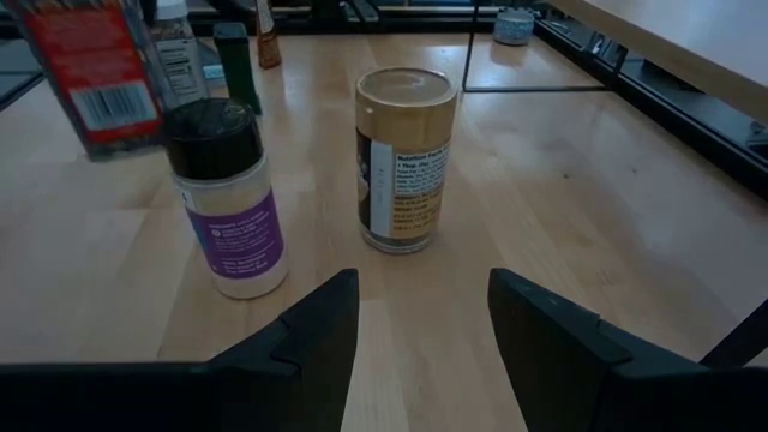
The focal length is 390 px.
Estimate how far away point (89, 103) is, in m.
0.330
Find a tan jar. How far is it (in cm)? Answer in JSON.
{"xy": [407, 159], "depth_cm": 22.4}
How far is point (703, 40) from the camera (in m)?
0.191
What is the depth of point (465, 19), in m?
0.680
